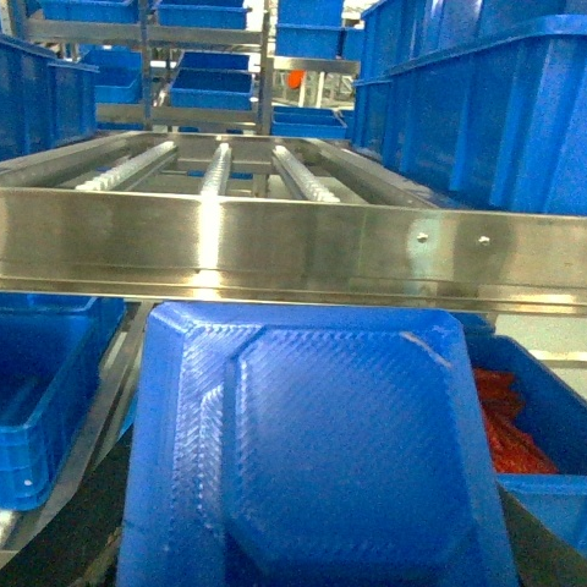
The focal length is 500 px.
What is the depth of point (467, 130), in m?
0.525
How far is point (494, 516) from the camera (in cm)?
6.0
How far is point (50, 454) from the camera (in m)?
0.824
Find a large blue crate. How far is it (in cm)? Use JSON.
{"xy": [276, 495], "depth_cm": 6.1}
